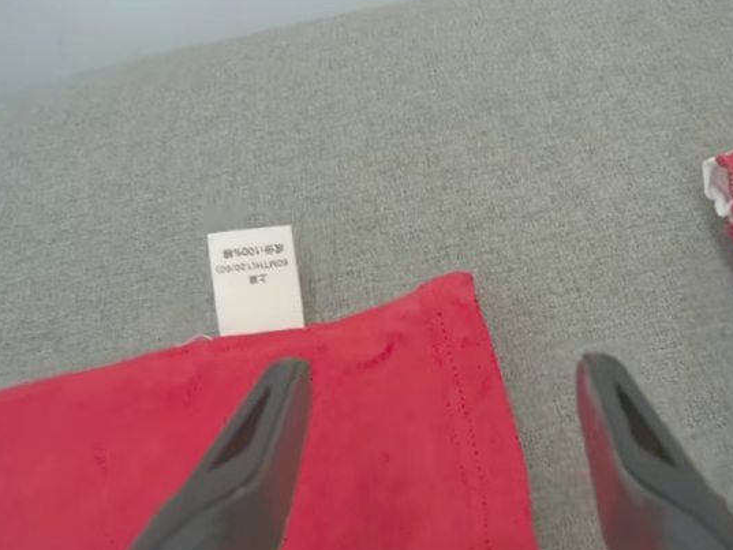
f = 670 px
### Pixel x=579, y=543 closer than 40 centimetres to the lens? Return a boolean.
True

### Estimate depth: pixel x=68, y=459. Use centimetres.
Around 20.5 centimetres

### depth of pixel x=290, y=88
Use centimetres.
Around 30.6 centimetres

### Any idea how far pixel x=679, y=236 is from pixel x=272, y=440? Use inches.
Around 6.8 inches

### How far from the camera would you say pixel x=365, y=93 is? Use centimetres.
Around 29.2 centimetres

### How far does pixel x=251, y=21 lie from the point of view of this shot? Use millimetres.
Around 492 millimetres

